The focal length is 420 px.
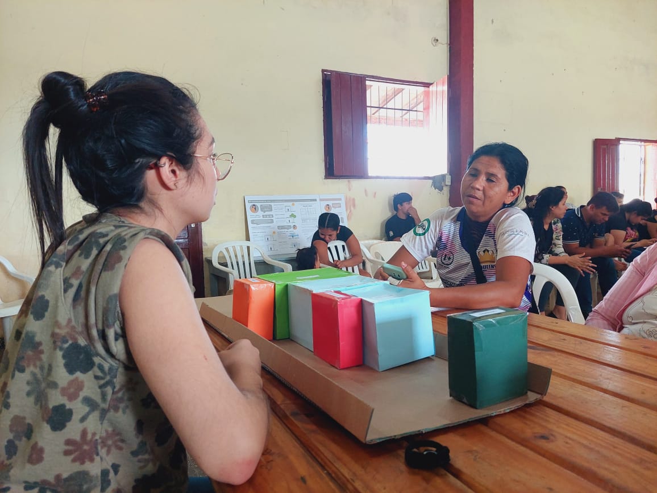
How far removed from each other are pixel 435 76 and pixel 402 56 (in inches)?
18.6

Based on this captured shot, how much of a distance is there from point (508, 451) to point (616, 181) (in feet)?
21.4

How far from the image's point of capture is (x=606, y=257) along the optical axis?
12.1 feet

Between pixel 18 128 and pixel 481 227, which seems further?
pixel 18 128

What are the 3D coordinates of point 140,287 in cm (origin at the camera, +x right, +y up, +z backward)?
(-23, -5, -52)

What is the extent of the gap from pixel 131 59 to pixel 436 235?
3.12 m

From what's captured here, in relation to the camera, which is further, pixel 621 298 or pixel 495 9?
pixel 495 9

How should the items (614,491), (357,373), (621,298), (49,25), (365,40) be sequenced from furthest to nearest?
(365,40), (49,25), (621,298), (357,373), (614,491)

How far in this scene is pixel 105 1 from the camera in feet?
11.2

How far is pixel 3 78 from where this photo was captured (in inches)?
125

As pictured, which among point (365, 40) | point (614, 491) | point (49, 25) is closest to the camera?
point (614, 491)

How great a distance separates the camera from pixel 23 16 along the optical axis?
3186 mm

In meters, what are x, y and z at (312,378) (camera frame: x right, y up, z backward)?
(-0.03, -0.21, -0.67)

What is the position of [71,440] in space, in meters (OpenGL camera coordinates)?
(-0.33, -0.25, -0.54)

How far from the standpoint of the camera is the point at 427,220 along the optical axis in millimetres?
1771

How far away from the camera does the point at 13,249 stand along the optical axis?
3271 millimetres

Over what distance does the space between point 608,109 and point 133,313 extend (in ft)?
22.8

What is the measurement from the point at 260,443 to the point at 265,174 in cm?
366

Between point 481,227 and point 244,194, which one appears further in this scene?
point 244,194

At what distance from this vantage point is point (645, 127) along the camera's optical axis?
6.06 m

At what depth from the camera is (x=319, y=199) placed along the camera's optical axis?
4.20 meters

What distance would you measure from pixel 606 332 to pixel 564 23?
584 cm

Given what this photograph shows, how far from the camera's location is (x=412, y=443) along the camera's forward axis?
1.79ft
